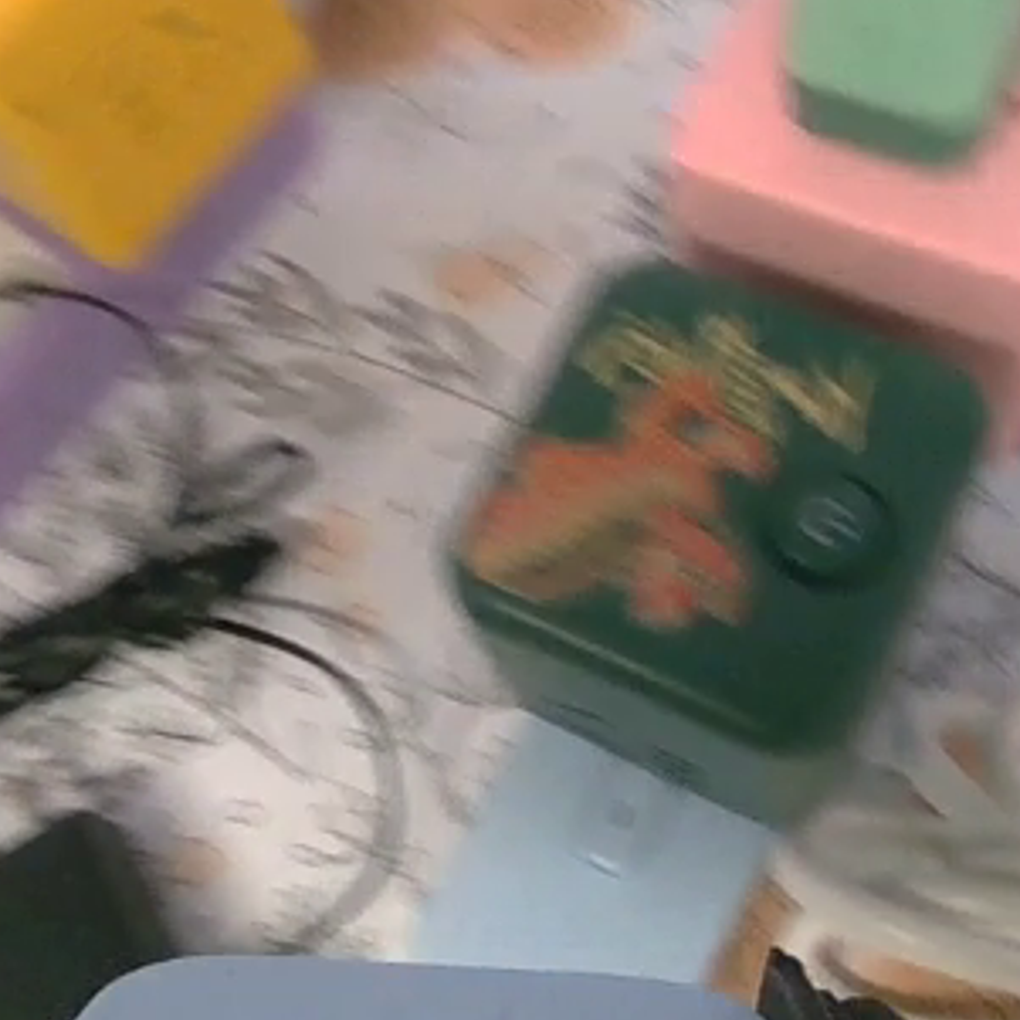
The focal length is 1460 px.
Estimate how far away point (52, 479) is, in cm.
30.6
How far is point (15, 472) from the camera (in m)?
0.297
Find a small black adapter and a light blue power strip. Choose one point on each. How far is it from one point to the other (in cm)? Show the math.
Small black adapter: at (45, 926), depth ≈ 24.8 cm
Light blue power strip: at (604, 869), depth ≈ 22.8 cm
Difference in the image plane ≈ 9.4 cm
Depth difference = 24.8 − 22.8 = 2.0 cm
Distance = √(difference in the image plane² + depth difference²) = √(9.4² + 2.0²) = 9.6 cm
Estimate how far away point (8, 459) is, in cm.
29.3
